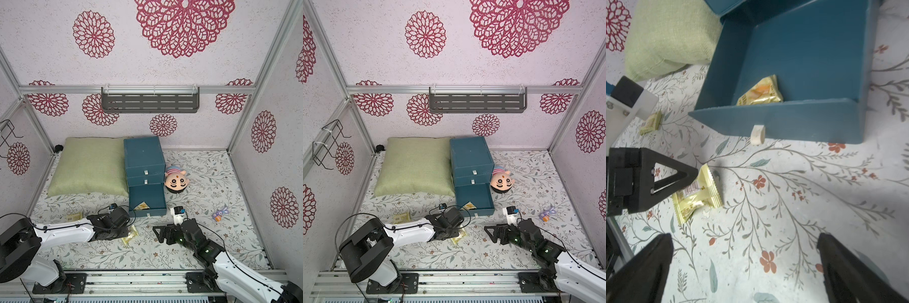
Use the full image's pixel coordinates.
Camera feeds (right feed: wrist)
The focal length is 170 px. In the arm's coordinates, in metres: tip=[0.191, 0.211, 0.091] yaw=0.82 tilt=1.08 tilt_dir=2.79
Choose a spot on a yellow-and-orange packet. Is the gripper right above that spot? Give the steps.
Yellow-and-orange packet: pixel (762, 94)
Going straight down, the gripper lands at: (799, 245)
Gap right in the picture ≈ -0.012 m
Gap up in the picture ≈ 0.154 m
Picture right, in the arm's axes = (cos(yaw), sin(yaw)) = (cos(0.82), sin(0.82)) = (0.682, 0.731)
Picture up, in the arm's axes = (-sin(yaw), cos(yaw)) = (-0.731, 0.682)
Move = gap right * picture right + gap up * picture up = -0.012 * (0.682, 0.731) + 0.154 * (-0.731, 0.682) = (-0.121, 0.096) m
Target = tip + move = (0.191, 0.211) + (-0.121, 0.096) = (0.070, 0.307) m
Distance to move = sqrt((-0.121)^2 + 0.096^2) = 0.154 m
Lined up (within 0.02 m)? 0.154 >= 0.02, so no
